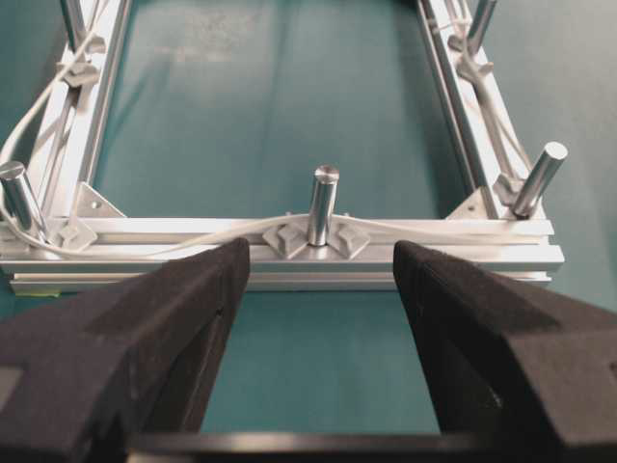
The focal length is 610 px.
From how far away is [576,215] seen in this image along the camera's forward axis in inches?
16.13

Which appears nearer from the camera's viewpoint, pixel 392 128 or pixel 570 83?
pixel 392 128

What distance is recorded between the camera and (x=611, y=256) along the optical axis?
39.1 cm

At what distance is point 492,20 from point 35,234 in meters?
0.431

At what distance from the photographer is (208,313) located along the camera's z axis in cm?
13.2

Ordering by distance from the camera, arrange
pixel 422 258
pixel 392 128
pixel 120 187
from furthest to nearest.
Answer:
pixel 392 128, pixel 120 187, pixel 422 258

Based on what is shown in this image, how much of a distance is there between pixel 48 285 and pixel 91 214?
4.5 centimetres

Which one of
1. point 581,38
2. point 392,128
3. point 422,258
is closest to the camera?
point 422,258

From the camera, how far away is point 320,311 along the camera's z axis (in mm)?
348

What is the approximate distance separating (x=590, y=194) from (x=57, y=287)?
0.350 m

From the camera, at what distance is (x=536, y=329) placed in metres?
0.089

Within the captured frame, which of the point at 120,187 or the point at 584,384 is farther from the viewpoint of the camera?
the point at 120,187

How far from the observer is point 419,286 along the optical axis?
0.444ft

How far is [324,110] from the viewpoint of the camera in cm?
45.6

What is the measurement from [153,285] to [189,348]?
2.7cm

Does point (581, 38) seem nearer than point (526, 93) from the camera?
No

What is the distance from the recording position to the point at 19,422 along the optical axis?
0.086 m

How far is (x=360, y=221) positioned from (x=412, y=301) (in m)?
0.201

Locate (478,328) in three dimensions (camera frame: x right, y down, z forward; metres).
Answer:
(0.028, 0.016, 0.094)

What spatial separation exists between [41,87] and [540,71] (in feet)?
1.291

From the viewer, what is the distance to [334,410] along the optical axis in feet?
1.025

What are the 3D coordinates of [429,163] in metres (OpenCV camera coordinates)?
(0.092, -0.045, 0.430)

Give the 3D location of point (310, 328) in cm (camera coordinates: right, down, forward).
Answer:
(0.7, 5.6, 34.1)
